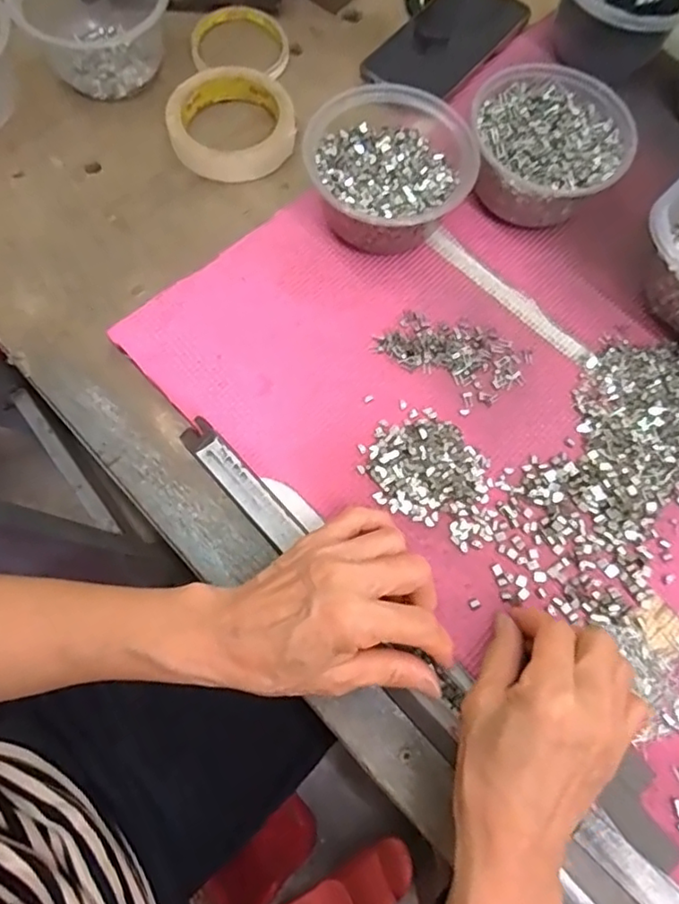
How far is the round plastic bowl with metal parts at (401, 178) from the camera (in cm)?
42.7
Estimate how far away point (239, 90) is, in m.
0.463
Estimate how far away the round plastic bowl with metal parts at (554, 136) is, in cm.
44.3
